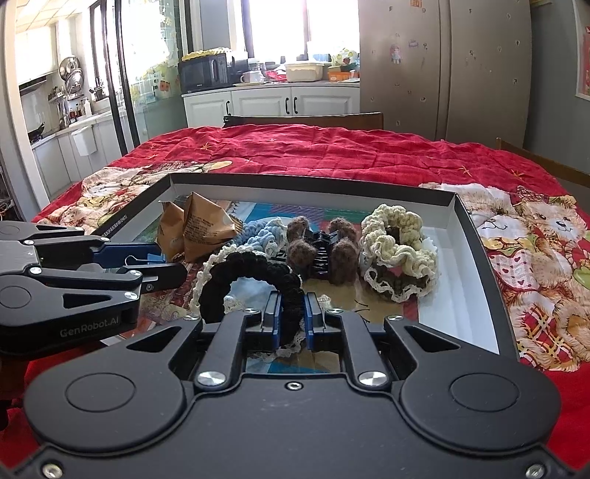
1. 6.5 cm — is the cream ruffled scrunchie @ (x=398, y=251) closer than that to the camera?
no
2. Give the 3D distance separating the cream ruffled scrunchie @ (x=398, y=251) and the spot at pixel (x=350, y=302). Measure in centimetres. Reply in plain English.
The segment joining the cream ruffled scrunchie @ (x=398, y=251) and the spot at pixel (x=350, y=302) has a length of 4.7 cm.
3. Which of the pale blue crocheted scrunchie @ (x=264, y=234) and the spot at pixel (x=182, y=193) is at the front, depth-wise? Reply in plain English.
Depth-wise, of the pale blue crocheted scrunchie @ (x=264, y=234) and the spot at pixel (x=182, y=193), the nearer is the pale blue crocheted scrunchie @ (x=264, y=234).
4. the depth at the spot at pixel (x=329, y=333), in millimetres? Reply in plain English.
The spot at pixel (x=329, y=333) sits 94 mm from the camera.
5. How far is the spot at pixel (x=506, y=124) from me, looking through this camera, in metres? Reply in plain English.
The distance from the camera to the spot at pixel (x=506, y=124) is 0.981 m.
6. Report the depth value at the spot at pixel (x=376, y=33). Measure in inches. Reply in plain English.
The spot at pixel (x=376, y=33) appears at a camera distance of 38.9 in.
